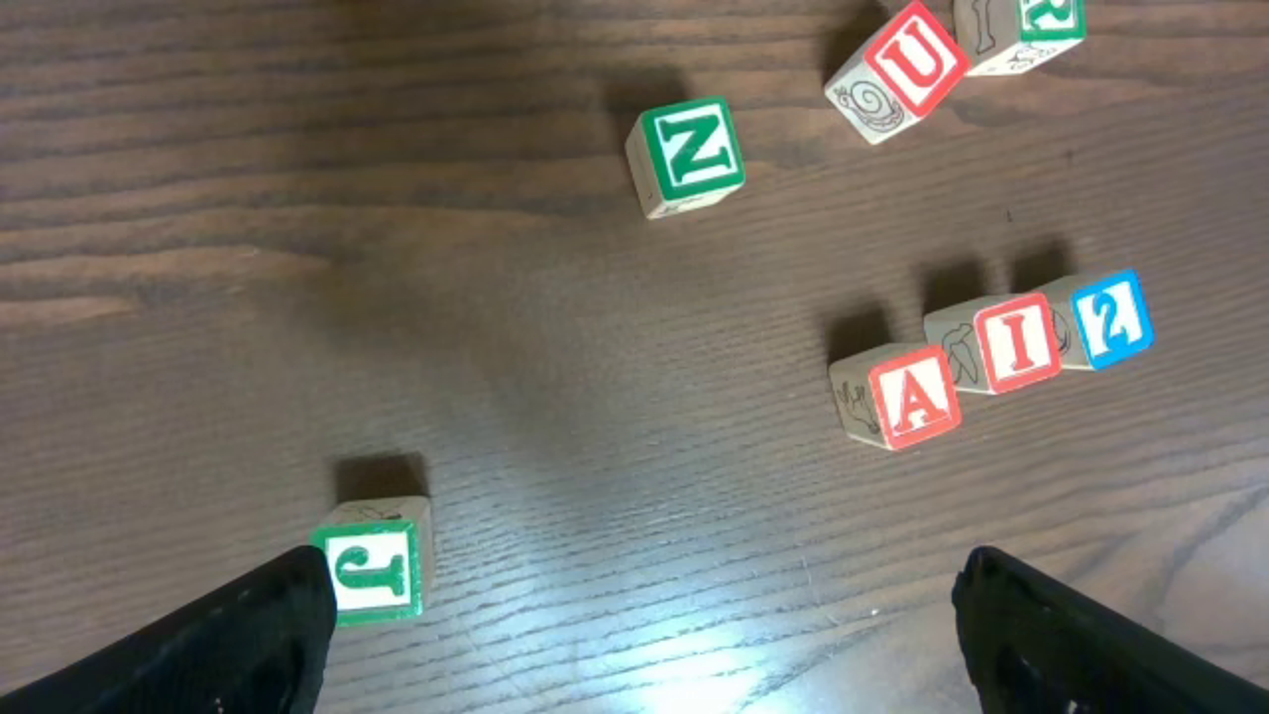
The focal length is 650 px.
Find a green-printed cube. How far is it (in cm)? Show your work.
Position in the image: (371, 536)
Endpoints: (368, 500), (379, 622)
Size in the image = sqrt((379 - 368)^2 + (622 - 500)^2) = 122 px
Physical size ≈ 3.7 cm
Distance from the camera = focal length * physical size / size in the image = 650 * 3.7 / 122 = 19.7 cm
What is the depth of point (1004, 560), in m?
0.086
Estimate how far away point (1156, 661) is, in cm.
6.2
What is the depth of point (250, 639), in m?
0.079
